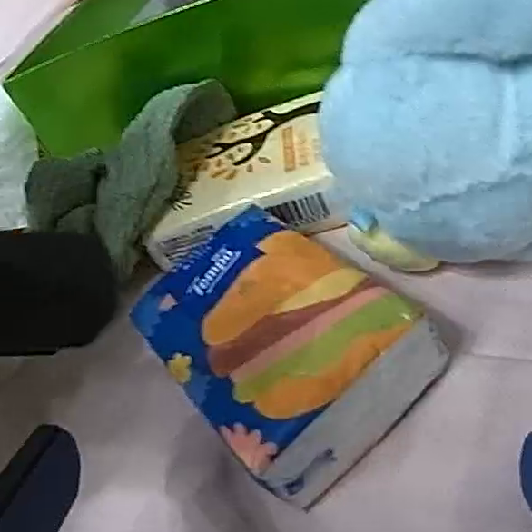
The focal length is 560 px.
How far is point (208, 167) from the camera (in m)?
0.18
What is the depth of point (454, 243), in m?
0.13
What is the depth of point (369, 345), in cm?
11.4
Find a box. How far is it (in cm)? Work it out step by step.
Position in the image: (300, 359)
Edge pixels: (206, 420), (360, 270)
Size in pixels = sqrt((360 - 206)^2 + (420 - 270)^2) = 215 px
Real size ≈ 4.8 cm
Depth = focal length * real size / size in pixels = 560 * 4.8 / 215 = 12.5 cm
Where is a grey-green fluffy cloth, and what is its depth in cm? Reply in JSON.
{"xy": [113, 195], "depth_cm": 17.3}
